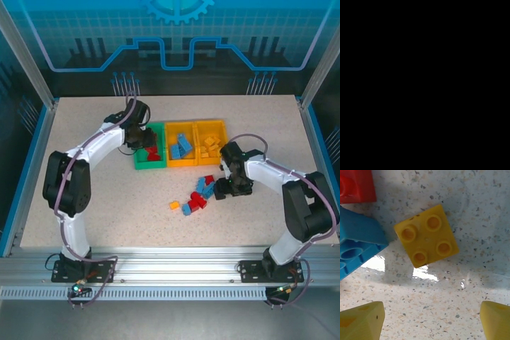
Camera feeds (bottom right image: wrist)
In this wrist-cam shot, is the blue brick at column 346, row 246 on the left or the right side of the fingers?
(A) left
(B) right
(A) left
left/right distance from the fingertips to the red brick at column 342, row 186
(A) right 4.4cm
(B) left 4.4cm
(B) left 4.4cm
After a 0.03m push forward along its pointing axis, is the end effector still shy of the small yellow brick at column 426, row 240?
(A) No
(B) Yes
(A) No
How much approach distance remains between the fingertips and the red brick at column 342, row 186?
0.7cm
